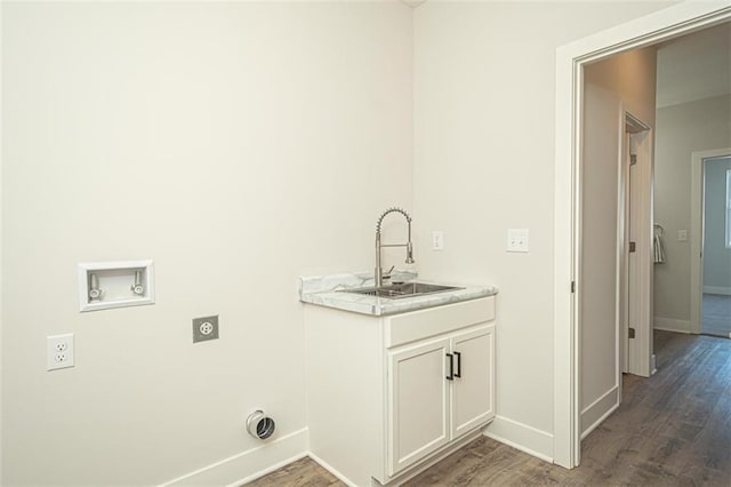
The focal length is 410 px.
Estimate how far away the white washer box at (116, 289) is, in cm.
163.4
